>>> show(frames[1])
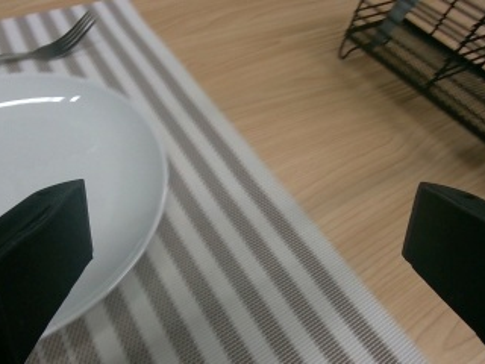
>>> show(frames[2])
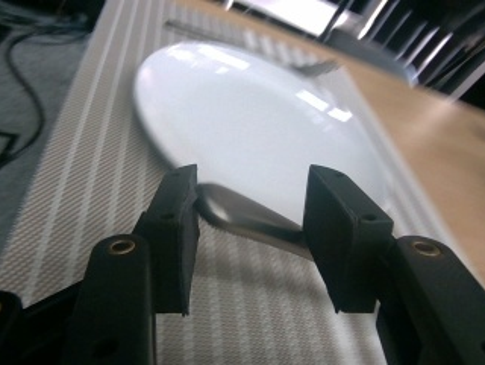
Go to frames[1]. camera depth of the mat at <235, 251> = 21 centimeters
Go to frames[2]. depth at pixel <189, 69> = 27 centimeters
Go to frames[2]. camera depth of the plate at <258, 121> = 27 centimeters
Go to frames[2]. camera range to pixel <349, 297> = 8 centimeters
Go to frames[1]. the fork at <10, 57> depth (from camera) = 27 centimeters
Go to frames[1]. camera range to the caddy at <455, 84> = 32 centimeters
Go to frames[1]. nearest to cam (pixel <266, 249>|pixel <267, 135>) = Pixel <266, 249>
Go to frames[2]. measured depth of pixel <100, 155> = 18 centimeters
